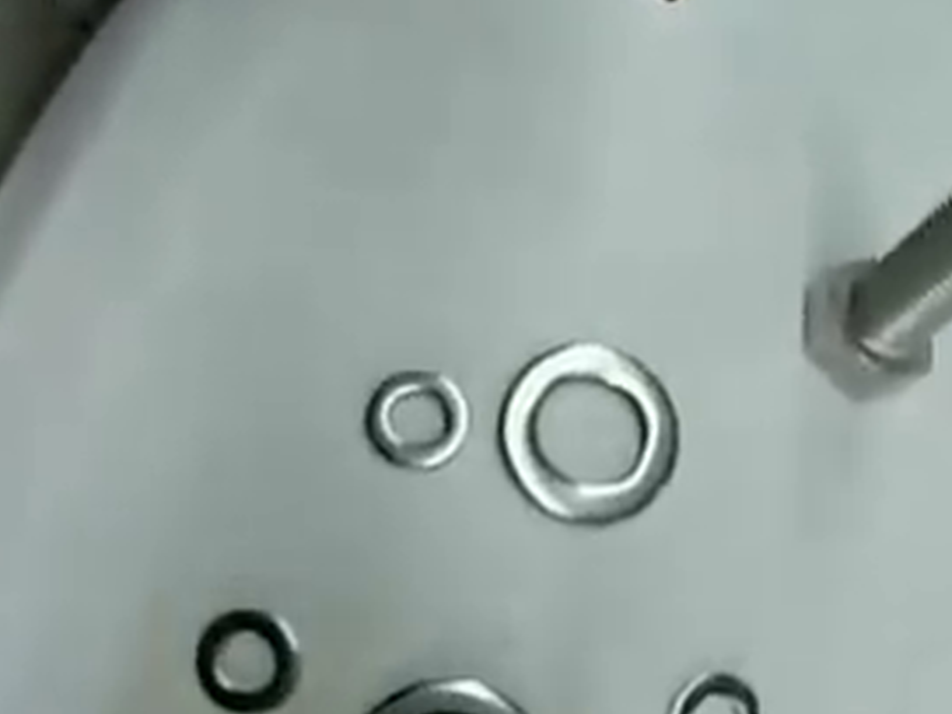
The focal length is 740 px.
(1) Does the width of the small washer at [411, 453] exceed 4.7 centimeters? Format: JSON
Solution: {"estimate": false}
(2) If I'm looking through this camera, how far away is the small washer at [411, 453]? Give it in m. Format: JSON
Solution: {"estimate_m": 0.140}
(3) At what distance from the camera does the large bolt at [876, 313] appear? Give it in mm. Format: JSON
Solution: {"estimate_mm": 127}
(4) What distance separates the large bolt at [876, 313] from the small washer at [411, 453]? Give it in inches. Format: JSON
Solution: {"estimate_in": 3.9}
